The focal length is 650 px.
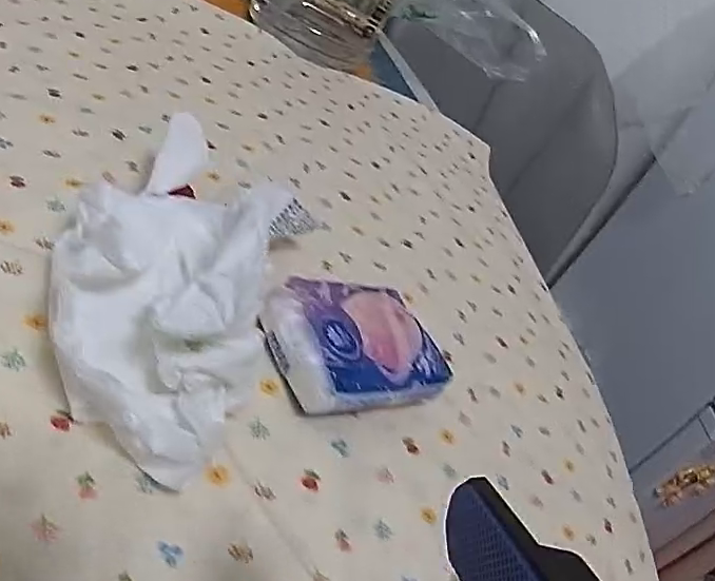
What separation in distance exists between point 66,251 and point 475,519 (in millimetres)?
162

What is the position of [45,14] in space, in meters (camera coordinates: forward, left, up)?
(0.369, 0.198, 0.189)

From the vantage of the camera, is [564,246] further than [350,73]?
Yes

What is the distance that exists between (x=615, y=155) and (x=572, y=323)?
464 millimetres

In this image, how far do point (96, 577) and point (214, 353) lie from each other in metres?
0.08

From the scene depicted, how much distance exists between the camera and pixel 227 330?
0.19 metres

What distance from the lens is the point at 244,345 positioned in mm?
201

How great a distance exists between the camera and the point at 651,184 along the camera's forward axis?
128.6 cm

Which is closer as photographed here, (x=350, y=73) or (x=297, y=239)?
(x=297, y=239)

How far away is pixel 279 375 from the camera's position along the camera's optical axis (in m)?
0.25

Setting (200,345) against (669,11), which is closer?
(200,345)

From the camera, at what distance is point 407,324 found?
27.9cm

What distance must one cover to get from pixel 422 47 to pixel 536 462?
0.75 meters

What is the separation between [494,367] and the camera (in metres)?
0.35

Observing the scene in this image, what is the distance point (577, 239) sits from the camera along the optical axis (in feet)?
4.68

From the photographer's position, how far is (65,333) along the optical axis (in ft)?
0.61

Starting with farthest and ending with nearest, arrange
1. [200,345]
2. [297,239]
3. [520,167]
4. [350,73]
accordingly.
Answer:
[520,167] → [350,73] → [297,239] → [200,345]

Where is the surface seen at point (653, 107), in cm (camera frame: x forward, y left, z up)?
(118.0, -61.7, 35.8)

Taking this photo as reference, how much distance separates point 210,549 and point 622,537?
0.777 feet

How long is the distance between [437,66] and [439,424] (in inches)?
30.93

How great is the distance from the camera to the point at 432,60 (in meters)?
0.95

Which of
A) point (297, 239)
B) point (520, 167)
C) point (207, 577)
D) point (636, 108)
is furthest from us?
point (636, 108)

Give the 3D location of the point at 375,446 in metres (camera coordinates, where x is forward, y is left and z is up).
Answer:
(0.253, -0.009, -0.061)
